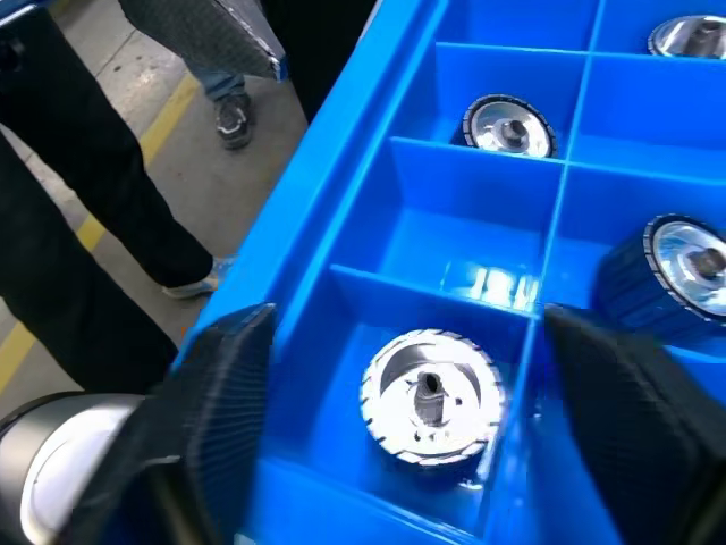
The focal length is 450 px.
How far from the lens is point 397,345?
0.110m

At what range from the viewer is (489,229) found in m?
0.152

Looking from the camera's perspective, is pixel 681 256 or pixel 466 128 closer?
pixel 681 256

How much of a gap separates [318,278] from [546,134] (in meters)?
0.091

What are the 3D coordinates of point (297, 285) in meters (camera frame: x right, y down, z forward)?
(-0.015, 0.004, 0.115)

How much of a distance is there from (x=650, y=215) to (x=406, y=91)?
0.083m

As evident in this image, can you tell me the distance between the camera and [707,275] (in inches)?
4.44

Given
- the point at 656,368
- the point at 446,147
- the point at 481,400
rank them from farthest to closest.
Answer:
the point at 446,147 → the point at 481,400 → the point at 656,368

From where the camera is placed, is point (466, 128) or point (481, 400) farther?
point (466, 128)

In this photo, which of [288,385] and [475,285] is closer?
[288,385]

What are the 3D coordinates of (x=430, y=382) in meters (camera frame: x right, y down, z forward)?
(0.017, 0.025, 0.103)

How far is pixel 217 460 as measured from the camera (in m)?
0.065

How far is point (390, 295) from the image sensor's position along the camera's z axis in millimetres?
118

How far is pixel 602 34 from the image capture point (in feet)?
0.548

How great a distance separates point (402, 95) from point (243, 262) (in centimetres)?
7.7

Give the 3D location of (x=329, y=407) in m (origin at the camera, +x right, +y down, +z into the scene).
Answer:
(-0.008, 0.038, 0.127)

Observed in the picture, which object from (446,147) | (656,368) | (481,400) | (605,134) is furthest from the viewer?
(605,134)

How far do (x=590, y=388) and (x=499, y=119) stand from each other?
97mm

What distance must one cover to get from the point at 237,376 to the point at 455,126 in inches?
5.37

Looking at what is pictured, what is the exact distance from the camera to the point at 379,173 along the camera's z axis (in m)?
0.138

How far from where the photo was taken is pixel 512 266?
144 mm

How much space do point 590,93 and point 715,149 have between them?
4.7cm

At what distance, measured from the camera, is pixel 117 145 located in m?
0.799
